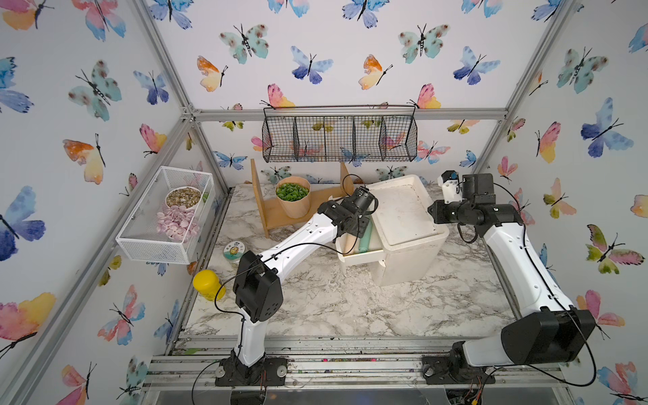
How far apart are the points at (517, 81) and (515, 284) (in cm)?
77.0
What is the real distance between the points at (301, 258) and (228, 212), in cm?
74.2
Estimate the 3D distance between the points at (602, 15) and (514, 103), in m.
0.27
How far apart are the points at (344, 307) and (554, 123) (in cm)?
87.7
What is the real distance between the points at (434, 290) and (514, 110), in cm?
71.5
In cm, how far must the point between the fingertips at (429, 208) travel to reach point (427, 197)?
4.0
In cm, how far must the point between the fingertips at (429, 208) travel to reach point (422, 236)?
10.4
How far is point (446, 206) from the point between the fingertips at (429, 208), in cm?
10.9
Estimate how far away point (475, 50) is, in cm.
81.6
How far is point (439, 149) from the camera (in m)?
1.11
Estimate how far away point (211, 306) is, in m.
0.88
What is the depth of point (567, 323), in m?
0.44
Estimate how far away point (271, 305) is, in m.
0.50
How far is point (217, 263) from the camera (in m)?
0.99
